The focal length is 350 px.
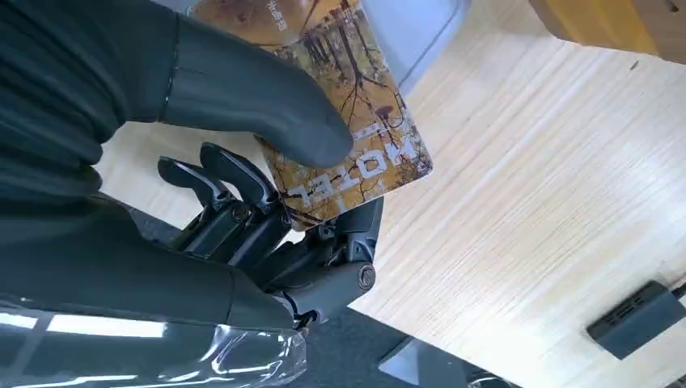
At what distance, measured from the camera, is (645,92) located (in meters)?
0.195

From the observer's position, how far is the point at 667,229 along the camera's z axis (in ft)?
0.848

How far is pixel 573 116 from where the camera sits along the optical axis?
0.195 m

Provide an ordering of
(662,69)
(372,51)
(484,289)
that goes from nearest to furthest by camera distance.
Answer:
(372,51) → (662,69) → (484,289)

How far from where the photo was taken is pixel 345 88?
0.372 ft

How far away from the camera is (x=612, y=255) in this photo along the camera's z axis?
0.858 ft

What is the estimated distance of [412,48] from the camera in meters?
0.136

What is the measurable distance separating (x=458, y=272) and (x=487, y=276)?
0.024m

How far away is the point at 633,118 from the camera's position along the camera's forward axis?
7.97 inches

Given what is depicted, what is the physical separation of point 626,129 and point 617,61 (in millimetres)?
45

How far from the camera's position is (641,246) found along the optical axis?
0.861ft

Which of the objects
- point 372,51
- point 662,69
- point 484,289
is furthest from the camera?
point 484,289

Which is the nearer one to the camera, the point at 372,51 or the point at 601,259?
the point at 372,51

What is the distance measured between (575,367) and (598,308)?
0.083 meters

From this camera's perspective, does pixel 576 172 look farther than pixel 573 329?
No

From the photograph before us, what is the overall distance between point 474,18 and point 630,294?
277 millimetres

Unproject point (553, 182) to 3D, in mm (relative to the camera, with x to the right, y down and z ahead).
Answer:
(130, -9, 215)

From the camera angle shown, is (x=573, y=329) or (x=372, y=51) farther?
(x=573, y=329)

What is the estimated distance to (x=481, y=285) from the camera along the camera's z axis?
25.0 cm

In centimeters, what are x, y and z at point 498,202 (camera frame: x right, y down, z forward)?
(9.6, 0.4, 21.5)

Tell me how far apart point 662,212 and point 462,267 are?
0.152 meters

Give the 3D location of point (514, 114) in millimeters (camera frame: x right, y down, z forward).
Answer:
(92, -44, 187)

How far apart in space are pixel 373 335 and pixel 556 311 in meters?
1.229
